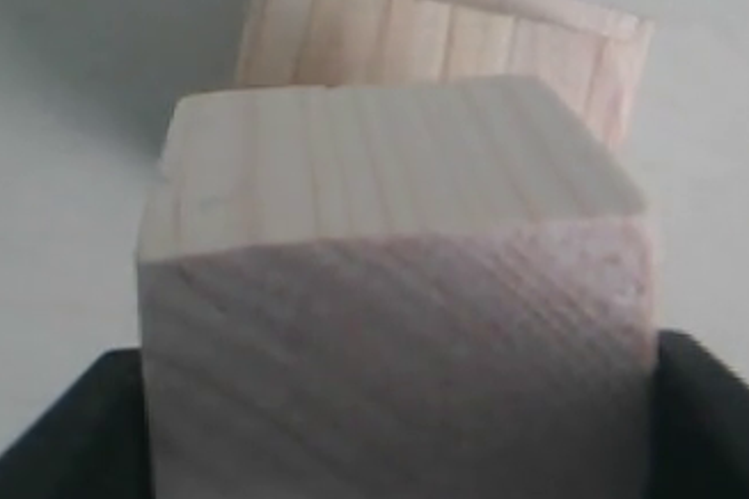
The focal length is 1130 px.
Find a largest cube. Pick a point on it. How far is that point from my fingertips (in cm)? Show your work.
Where the fingertips would meet: pixel (391, 430), depth: about 12.0 cm
Largest cube: pixel (397, 335), depth: about 10.4 cm
Ahead = object depth - fingertip depth = 10.4 - 12.0 = -1.6 cm
Right of the fingertips: about 0.0 cm
Down from the fingertips: about -1.3 cm
Distance = sqrt(ahead^2 + right^2 + down^2) = sqrt((-1.6)^2 + 0.0^2 + (-1.3)^2) = 2.1 cm
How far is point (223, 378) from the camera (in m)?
0.104
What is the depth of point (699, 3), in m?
0.304
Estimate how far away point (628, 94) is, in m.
0.174
